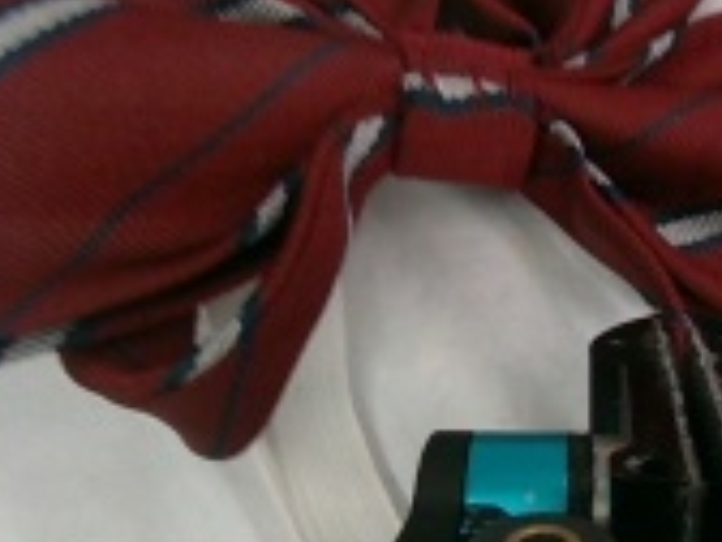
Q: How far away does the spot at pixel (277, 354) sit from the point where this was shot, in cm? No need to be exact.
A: 10 centimeters
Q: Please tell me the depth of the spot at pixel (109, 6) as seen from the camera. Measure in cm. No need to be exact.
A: 10 centimeters
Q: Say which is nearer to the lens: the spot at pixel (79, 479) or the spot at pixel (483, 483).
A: the spot at pixel (483, 483)
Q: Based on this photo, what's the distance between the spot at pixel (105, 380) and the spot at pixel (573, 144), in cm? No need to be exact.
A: 5 centimeters
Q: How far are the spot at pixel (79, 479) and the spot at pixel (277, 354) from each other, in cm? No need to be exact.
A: 4 centimeters
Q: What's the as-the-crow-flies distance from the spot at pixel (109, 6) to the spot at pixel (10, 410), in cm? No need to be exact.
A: 6 centimeters
